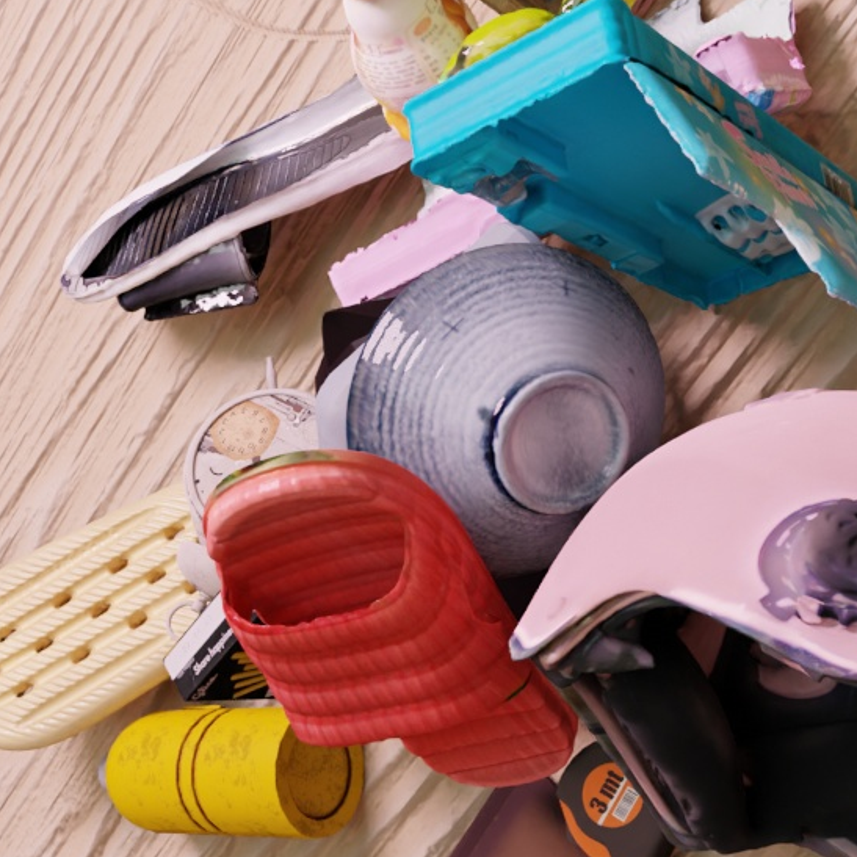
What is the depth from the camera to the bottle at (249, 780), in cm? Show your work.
Edges: (103, 765), (364, 775)
True size across the line of sight ≈ 14.5 cm
Size in pixels = √((364 − 103)² + (775 − 765)²) = 261 px
Focal length ≈ 1440 px
Depth = focal length × true size / size in pixels = 1440 × 14.5 / 261 = 80.0 cm
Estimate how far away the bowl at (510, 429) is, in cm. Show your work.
Edges: (603, 269), (430, 487)
True size across the line of sight ≈ 10.6 cm
Size in pixels = √((603 − 430)² + (487 − 269)²) = 278 px
Depth = focal length × true size / size in pixels = 1440 × 10.6 / 278 = 54.9 cm
